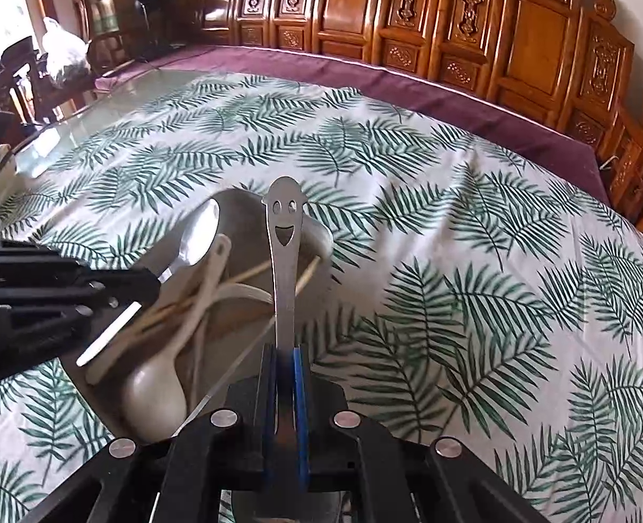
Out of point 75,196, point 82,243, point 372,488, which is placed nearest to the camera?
point 372,488

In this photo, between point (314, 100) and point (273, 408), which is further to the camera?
point (314, 100)

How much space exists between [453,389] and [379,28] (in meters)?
1.202

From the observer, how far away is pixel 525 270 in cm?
29.7

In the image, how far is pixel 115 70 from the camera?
1130mm

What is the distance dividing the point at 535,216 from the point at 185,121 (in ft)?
1.806

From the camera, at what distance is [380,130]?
1.509ft

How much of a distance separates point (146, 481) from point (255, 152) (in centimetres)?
40.9

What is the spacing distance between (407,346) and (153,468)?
215mm

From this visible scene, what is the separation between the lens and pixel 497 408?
0.210m

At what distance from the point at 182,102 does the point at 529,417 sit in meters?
0.711

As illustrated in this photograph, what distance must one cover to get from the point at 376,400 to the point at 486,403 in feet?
0.297

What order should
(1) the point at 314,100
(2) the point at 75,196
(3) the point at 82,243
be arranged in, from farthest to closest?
1. (1) the point at 314,100
2. (2) the point at 75,196
3. (3) the point at 82,243

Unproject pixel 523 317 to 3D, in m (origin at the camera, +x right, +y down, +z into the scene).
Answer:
(0.192, 0.049, 0.262)

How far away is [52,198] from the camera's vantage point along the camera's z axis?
365 millimetres

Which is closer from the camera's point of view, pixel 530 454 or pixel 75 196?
pixel 530 454

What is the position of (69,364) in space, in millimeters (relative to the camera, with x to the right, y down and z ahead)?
(-175, 72, 171)

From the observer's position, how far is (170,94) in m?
0.586

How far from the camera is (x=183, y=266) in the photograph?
25.7 centimetres

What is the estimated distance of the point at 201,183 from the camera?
0.366 meters

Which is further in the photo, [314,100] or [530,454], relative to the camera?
[314,100]

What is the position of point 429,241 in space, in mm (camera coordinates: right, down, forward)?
(108, -21, 316)

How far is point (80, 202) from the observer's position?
35.2 cm
